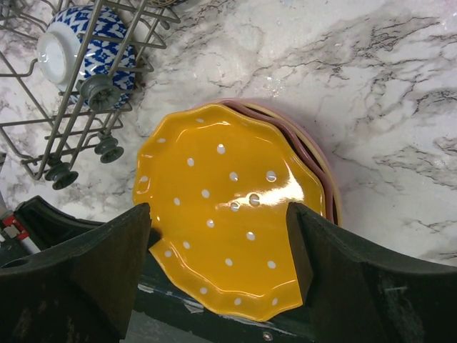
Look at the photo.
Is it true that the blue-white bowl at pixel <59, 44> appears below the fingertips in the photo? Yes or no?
No.

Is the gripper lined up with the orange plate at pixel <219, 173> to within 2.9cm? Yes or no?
No.

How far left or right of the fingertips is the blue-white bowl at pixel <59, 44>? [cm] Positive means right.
-15.8

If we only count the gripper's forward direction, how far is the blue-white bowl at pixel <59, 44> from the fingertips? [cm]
18.7

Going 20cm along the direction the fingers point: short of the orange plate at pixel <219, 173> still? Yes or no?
No.

